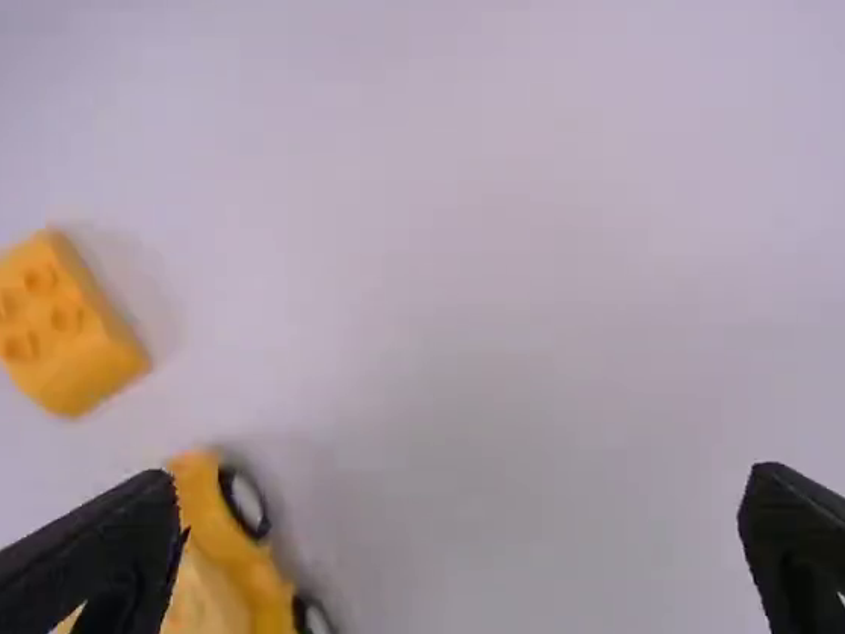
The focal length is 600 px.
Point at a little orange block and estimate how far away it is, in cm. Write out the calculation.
Position in the image: (64, 330)
Edge pixels: (4, 251), (103, 400)
Apparent size = sqrt((103 - 4)**2 + (400 - 251)**2) = 179 px
Physical size ~ 5.9 cm
Depth = focal length * physical size / apparent size = 600 * 5.9 / 179 = 19.8 cm
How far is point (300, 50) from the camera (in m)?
0.23
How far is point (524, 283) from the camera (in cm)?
22.5
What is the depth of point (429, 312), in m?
0.22
